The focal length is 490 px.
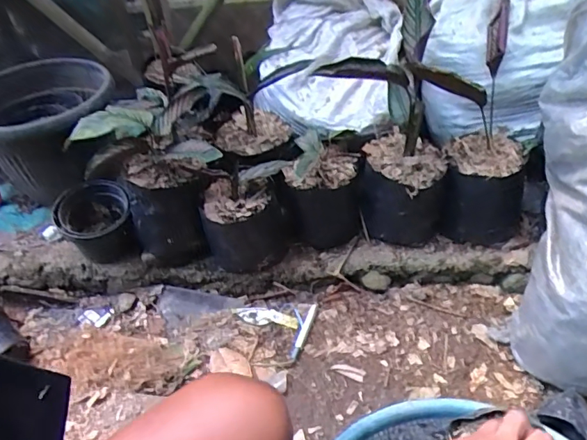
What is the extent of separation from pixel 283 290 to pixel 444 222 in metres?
0.345

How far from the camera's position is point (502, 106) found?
938 mm

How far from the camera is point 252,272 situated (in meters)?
0.973

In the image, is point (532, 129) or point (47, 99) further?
point (47, 99)

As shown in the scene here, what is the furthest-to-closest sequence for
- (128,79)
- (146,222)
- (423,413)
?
(128,79) → (146,222) → (423,413)

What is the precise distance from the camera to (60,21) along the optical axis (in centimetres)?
123.3

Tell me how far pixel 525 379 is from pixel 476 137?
1.497ft

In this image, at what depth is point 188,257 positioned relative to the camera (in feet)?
3.191

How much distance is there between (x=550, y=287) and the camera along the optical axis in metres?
0.738

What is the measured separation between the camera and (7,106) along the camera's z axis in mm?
1137

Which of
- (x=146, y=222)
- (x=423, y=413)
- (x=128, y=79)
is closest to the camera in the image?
(x=423, y=413)

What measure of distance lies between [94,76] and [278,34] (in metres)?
0.444

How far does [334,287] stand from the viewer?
3.214 feet

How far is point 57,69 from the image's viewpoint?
1.188 meters

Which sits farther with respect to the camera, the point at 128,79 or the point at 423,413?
the point at 128,79

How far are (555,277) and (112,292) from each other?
0.817 m

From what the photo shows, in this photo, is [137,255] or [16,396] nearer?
[16,396]

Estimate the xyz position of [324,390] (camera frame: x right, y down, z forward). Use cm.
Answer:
(5.4, 29.9, 84.9)

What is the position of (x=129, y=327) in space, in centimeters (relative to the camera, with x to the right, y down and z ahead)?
(-32.6, 21.4, 96.6)

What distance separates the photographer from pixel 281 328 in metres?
0.943

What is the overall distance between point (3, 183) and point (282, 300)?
0.772 meters

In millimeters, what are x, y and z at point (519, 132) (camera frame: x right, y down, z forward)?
(450, -174, 966)

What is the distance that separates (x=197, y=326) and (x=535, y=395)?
2.026ft
